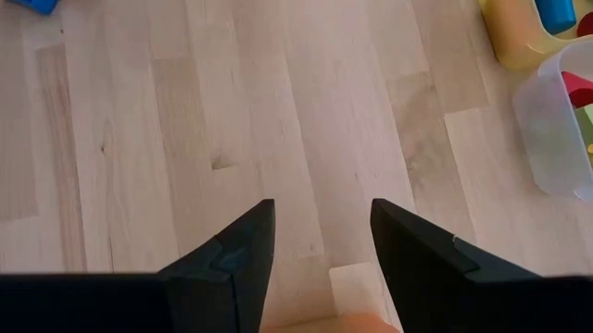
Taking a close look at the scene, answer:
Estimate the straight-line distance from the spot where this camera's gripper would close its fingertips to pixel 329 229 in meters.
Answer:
0.186

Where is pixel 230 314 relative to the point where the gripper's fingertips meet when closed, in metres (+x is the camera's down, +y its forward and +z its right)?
(0.008, -0.054, -0.023)

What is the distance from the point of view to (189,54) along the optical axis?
0.319m

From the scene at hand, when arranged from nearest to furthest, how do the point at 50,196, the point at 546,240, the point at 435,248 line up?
the point at 435,248, the point at 546,240, the point at 50,196

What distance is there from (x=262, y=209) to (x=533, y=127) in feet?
0.953

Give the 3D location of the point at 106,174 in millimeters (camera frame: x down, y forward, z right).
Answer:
(6, 308, -195)

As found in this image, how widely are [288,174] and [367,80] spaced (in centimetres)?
12.4

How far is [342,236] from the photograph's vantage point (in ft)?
0.945

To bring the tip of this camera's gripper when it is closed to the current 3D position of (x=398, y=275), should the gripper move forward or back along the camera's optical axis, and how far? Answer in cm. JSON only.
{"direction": "back", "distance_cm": 1.9}

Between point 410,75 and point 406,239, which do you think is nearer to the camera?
point 406,239

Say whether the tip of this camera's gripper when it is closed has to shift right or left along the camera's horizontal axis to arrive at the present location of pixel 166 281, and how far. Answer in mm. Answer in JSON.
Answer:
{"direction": "left", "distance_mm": 26}

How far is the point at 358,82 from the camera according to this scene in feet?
1.003

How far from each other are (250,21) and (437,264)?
318mm

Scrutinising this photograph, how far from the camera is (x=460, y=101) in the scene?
298 mm

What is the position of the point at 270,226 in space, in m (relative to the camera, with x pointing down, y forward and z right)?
(0.017, 0.089, -0.008)

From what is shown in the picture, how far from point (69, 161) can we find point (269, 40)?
0.800 ft

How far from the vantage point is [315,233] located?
11.41 inches

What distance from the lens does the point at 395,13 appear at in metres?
0.312

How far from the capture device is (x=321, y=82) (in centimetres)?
30.8

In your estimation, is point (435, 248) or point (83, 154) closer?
point (435, 248)

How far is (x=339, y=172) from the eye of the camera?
29.6cm

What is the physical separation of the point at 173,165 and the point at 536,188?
0.352 metres

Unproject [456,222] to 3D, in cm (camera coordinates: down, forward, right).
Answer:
(5.1, 28.4, 15.1)

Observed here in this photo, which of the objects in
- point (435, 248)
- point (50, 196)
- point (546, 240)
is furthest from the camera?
point (50, 196)

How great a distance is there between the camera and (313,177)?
0.296 metres

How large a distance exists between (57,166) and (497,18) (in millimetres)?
463

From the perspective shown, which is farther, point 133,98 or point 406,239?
point 133,98
